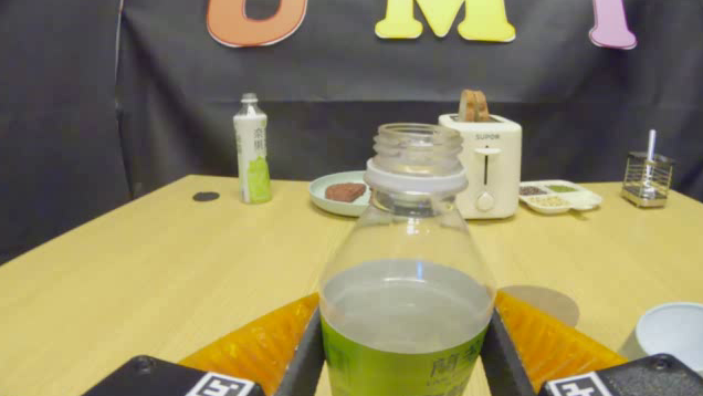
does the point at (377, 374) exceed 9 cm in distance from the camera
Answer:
yep
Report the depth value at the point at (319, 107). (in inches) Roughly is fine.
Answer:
approx. 31 in
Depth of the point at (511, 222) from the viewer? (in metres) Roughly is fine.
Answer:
approx. 0.49 m
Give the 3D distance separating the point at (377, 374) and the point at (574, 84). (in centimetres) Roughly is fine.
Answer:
approx. 87 cm
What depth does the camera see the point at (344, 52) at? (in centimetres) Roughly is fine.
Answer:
approx. 74 cm
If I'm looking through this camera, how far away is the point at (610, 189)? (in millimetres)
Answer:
approx. 606 mm
